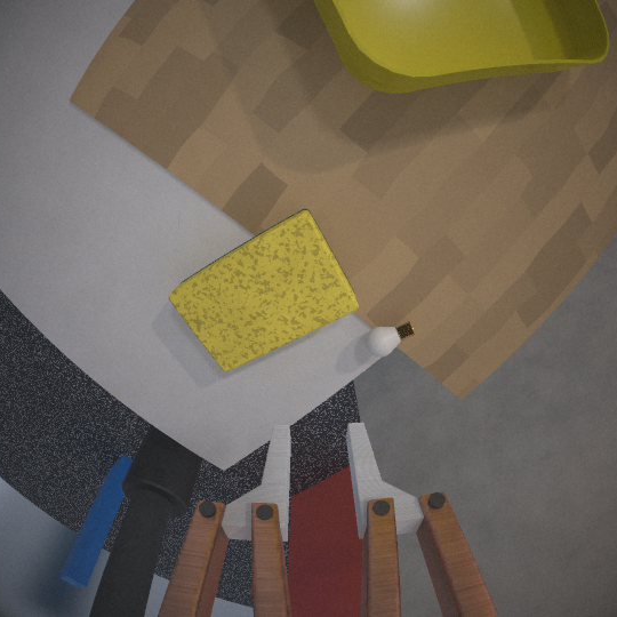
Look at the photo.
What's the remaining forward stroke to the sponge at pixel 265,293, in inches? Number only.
4.4
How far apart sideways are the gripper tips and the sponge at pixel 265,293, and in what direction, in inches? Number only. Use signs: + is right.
-1.1
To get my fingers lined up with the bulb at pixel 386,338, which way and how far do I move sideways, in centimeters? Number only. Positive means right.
5.3
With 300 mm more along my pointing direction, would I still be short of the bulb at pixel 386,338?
nope
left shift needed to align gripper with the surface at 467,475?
nope
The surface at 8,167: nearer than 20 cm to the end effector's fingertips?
nope
